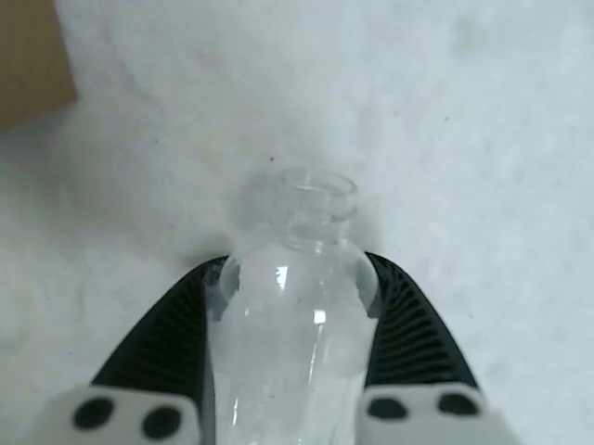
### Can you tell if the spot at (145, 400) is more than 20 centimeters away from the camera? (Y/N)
N

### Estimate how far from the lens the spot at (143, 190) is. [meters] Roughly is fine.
0.14 meters

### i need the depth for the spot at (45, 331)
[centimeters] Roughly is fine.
16 centimeters

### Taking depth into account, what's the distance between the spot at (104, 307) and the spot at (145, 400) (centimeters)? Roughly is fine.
9 centimeters

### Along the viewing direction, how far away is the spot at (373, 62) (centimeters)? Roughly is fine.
12 centimeters

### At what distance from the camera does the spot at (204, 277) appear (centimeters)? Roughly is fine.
12 centimeters

